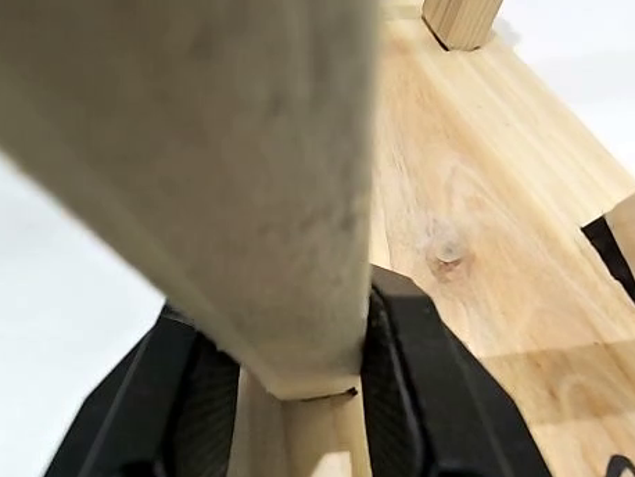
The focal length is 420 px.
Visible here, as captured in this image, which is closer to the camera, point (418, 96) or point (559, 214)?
point (559, 214)

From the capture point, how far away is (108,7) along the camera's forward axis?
0.107 ft

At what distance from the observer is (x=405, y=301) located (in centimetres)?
7.6

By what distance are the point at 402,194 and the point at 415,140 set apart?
35mm

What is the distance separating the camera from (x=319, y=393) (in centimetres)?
10.6

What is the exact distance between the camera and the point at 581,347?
0.401ft

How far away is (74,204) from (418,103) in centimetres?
18.4

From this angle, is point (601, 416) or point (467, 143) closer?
point (601, 416)

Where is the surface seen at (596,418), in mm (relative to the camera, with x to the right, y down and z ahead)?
(71, 46, 110)

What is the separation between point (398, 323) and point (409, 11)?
24.2cm

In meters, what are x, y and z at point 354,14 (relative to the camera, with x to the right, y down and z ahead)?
(0.003, -0.018, 0.035)

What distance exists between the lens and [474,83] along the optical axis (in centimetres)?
21.2

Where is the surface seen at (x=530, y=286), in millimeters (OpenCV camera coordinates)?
(67, 15, 135)

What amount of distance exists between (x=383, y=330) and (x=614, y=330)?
93mm

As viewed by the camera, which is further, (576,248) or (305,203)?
(576,248)

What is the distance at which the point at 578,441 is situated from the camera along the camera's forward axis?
106 millimetres

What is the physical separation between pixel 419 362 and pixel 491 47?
0.223 m

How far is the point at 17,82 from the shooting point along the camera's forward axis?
3.5 centimetres

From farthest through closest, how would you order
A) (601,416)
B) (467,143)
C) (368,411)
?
(467,143), (601,416), (368,411)

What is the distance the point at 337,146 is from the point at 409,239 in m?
0.112

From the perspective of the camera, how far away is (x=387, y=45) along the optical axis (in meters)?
0.232

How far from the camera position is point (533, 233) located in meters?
0.149

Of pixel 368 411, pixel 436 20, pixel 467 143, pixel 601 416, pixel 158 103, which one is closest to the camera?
pixel 158 103
